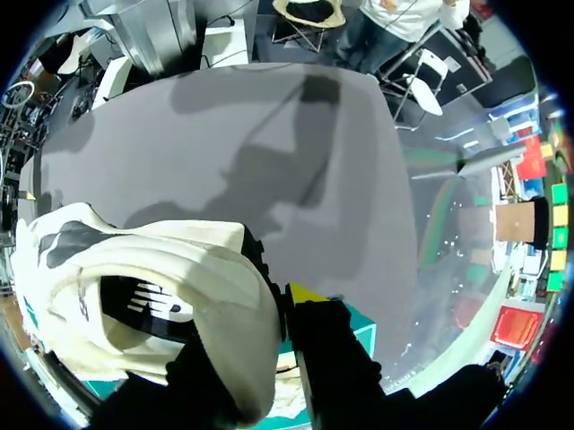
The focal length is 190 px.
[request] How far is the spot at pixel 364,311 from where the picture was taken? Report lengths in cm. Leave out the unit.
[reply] 41.2
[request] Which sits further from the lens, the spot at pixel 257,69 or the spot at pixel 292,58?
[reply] spot at pixel 292,58
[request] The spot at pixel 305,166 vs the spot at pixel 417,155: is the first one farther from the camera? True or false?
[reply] false
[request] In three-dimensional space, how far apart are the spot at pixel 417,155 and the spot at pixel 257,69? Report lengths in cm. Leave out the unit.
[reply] 173.8
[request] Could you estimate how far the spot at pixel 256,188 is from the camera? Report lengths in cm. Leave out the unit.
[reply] 38.0
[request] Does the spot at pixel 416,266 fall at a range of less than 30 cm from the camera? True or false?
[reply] false
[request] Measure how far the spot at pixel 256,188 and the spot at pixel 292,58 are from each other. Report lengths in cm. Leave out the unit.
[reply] 156.2
